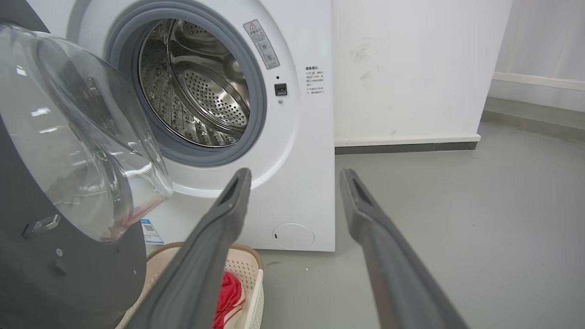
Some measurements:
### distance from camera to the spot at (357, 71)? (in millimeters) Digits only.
914

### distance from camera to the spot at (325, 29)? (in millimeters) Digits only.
351

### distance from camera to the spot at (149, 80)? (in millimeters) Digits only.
695

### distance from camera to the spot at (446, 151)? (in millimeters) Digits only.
1042

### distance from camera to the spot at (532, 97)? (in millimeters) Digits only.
1261

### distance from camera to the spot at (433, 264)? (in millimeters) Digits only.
598

